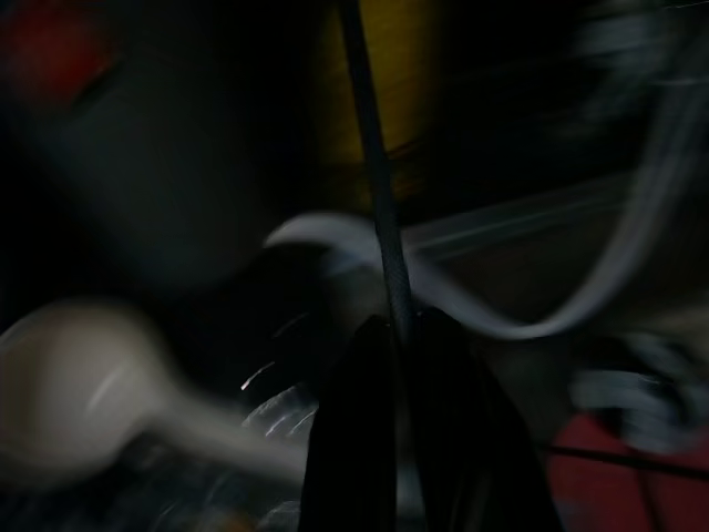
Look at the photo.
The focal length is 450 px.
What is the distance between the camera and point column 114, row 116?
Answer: 7.9 inches.
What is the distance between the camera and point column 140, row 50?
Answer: 7.3 inches.
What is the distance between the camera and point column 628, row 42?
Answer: 12.8 inches.
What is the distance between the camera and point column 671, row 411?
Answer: 15.4 inches.
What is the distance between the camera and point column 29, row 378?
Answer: 7.7 inches.
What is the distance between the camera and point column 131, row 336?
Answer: 8.2 inches.
